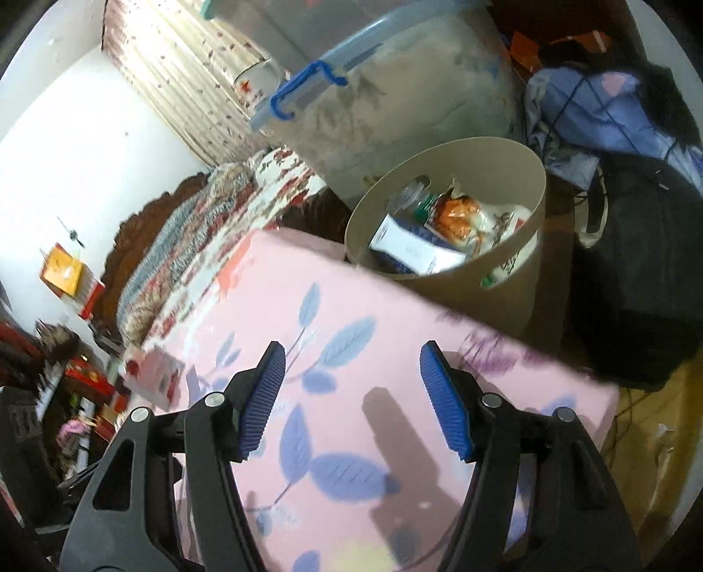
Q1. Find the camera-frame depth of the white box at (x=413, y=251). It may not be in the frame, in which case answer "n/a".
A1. approx. 0.257 metres

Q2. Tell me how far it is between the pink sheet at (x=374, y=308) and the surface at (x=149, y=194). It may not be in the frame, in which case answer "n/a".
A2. approx. 2.617 metres

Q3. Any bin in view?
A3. yep

